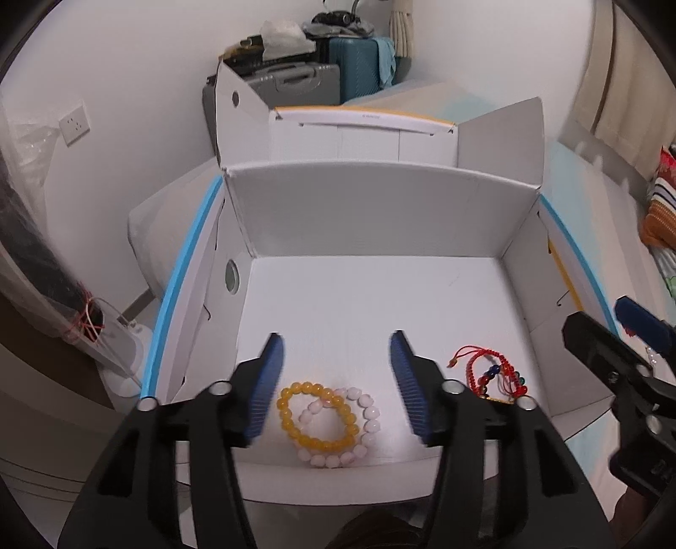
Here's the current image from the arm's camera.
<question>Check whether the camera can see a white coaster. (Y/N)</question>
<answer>N</answer>
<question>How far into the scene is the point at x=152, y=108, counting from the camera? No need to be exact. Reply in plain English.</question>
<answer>The distance from the camera to the point at x=152, y=108 is 0.53 m.</answer>
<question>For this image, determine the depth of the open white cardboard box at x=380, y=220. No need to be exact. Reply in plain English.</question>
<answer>In this image, the depth of the open white cardboard box at x=380, y=220 is roughly 0.26 m.</answer>
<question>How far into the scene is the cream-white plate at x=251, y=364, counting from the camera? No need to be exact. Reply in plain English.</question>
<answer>I can't find the cream-white plate in this picture.</answer>
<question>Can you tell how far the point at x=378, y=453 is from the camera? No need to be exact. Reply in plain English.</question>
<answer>The depth of the point at x=378, y=453 is 0.18 m.</answer>
